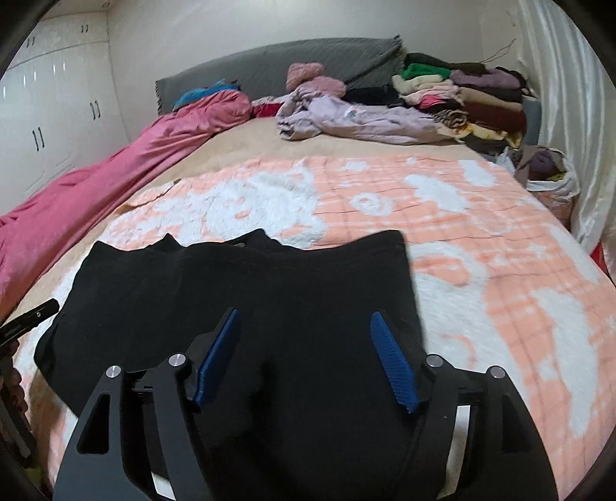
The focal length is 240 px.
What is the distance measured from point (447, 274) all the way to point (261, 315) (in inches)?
7.11

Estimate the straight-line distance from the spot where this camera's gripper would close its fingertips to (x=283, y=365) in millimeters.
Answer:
48

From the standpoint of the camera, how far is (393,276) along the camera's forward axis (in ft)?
0.609

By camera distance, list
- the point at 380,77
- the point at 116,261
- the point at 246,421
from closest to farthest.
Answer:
1. the point at 246,421
2. the point at 116,261
3. the point at 380,77

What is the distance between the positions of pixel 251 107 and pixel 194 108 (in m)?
0.410

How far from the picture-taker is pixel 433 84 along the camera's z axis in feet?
3.374

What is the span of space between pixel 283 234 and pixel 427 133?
57.3 cm

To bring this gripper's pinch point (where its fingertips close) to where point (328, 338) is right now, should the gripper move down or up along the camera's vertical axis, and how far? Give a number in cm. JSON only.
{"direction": "down", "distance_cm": 2.4}

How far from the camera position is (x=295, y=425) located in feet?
0.380

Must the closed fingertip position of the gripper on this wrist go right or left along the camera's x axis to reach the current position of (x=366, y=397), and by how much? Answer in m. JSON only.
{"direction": "right", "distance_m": 0.037}

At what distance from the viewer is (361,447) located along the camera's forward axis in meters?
0.099

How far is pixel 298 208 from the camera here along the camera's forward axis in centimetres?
33.6

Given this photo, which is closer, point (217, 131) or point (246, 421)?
point (246, 421)

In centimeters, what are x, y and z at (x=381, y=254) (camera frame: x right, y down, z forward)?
(6.8, 0.1, 20.4)

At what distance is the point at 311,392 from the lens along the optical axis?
13.2 cm

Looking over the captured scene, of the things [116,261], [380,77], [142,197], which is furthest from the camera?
[380,77]

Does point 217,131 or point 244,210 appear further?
point 217,131

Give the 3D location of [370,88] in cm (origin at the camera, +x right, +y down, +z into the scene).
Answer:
(45.8, -117.0, 133.4)

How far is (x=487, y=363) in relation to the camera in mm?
127

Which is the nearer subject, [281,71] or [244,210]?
[244,210]

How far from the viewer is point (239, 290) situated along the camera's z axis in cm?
20.7

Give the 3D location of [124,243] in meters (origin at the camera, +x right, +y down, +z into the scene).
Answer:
(-0.333, -0.019, 0.339)

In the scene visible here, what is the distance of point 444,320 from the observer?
0.553 feet

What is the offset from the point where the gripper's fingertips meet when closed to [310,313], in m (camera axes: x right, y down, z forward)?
(0.002, 0.010, 0.050)

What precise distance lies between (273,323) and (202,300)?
0.251 feet

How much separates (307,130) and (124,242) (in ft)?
2.046
